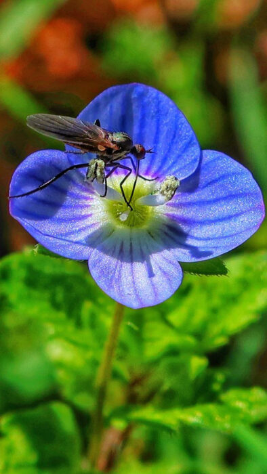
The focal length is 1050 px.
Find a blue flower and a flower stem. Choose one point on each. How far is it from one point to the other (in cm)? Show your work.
Blue flower: at (154, 214), depth ≈ 4.7 cm
Flower stem: at (104, 384), depth ≈ 4.7 cm
Difference across the image ≈ 0.8 cm
Depth difference = 4.7 − 4.7 = 0.0 cm
Straight-line distance = √(difference across the image² + depth difference²) = √(0.8² + 0.0²) = 0.8 cm
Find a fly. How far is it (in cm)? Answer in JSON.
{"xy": [89, 145], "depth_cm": 4.2}
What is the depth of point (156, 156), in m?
0.046
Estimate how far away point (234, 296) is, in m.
0.050
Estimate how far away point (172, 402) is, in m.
0.049
